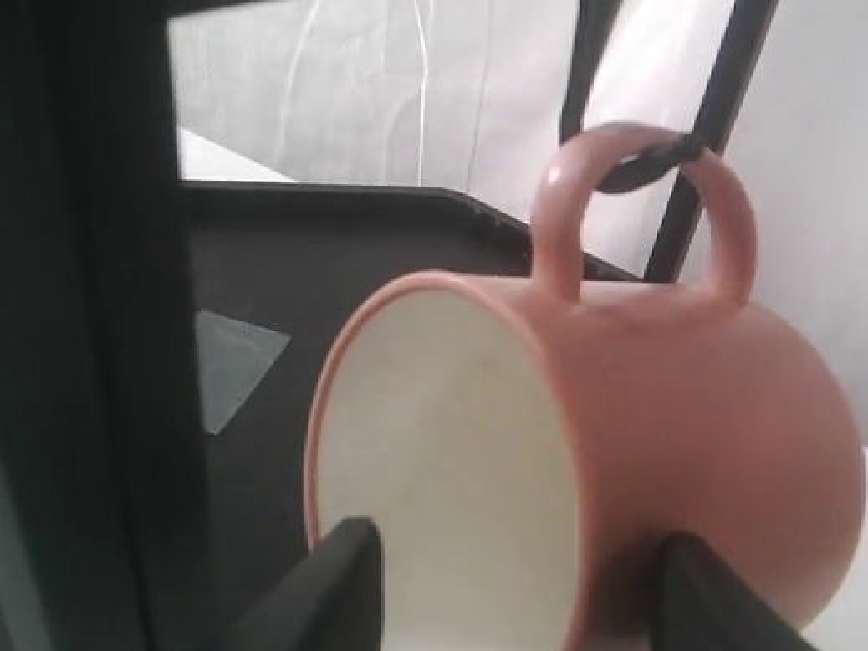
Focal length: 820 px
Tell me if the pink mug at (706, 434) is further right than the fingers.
Yep

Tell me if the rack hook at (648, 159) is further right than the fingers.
Yep

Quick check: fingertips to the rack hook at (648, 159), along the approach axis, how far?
40mm

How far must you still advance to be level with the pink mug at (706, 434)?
20mm

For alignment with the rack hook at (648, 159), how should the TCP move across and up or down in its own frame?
22mm to the right / 56mm up

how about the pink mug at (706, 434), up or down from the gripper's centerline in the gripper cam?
Up

